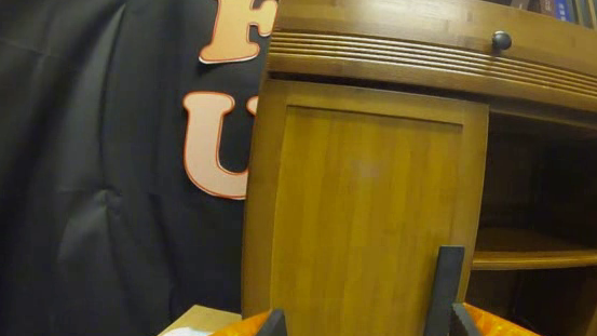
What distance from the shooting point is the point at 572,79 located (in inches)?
13.34

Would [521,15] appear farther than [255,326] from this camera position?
Yes

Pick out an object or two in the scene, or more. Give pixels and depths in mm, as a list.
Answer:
- shoe cabinet [448, 54]: 368 mm

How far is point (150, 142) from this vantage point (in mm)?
991

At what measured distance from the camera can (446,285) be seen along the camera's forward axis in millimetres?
353

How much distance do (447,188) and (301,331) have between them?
28.5 centimetres

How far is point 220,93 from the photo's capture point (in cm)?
94.6

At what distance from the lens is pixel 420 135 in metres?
0.385

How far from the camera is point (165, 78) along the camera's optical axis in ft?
3.220

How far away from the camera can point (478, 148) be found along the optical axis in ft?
1.232

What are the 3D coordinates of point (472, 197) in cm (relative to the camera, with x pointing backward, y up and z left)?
(-37.9, -4.2, -20.9)

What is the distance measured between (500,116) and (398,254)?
0.790 feet

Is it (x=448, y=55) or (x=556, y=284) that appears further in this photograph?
(x=556, y=284)

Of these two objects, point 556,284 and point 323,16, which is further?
point 556,284

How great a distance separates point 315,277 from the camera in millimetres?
410

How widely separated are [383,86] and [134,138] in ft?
2.743

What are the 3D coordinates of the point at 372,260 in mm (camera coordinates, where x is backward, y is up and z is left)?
(-399, -129, -87)

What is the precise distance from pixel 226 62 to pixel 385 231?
30.11 inches
